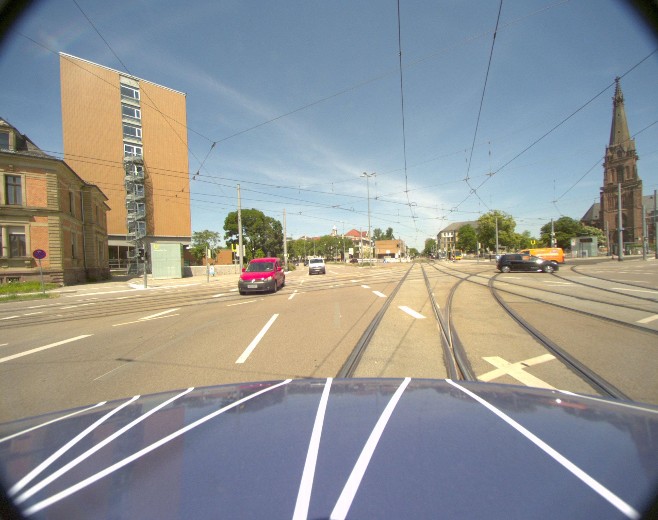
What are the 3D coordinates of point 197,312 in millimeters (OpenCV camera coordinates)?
(-4584, 1712, 7985)

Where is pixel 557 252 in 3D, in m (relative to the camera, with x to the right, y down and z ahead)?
(22.88, -1.05, 23.26)

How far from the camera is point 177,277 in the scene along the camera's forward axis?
27.0 metres

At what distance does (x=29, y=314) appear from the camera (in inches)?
353

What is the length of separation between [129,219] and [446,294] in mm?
52520

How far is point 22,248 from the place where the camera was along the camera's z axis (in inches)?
915

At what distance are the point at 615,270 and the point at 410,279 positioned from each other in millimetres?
13882

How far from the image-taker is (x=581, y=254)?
46.3 metres

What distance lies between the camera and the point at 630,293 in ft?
26.8

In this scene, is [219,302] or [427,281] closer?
[219,302]

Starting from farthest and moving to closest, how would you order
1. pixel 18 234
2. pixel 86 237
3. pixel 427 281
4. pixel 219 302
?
pixel 86 237, pixel 18 234, pixel 427 281, pixel 219 302

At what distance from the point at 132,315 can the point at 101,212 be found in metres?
32.5

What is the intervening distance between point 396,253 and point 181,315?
6845cm

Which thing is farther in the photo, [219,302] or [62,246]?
[62,246]

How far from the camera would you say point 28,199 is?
19.0 m

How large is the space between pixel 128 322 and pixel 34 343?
180 cm

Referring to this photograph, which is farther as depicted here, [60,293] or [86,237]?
[86,237]

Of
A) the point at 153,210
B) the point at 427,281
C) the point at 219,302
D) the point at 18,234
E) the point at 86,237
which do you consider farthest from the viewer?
the point at 153,210

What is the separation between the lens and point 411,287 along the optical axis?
11759mm

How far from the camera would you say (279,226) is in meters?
77.8

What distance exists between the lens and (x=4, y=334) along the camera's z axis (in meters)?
6.41

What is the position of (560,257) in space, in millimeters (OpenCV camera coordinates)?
(23042, -548, 23126)

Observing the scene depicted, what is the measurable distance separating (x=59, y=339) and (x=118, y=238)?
50.4 meters
